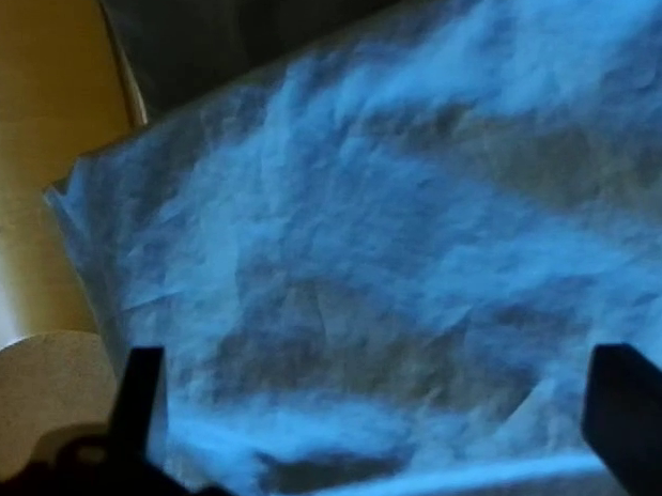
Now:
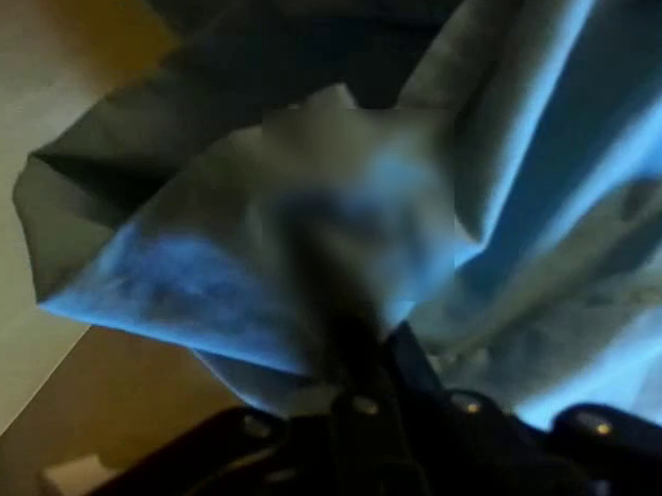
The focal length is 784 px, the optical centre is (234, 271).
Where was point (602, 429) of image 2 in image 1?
on the gripper
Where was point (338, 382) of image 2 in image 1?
on the gripper
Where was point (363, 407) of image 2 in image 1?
on the gripper
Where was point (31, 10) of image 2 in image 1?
out of view
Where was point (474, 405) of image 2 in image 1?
on the gripper
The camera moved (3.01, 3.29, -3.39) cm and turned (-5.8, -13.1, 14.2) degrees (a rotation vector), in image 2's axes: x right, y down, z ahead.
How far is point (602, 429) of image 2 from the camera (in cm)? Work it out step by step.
Match in image 1: it moves with the camera, so can't triangulate
Depth: about 11.8 cm
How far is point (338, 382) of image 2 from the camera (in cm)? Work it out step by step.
Match in image 1: it moves with the camera, so can't triangulate
Depth: about 14.8 cm
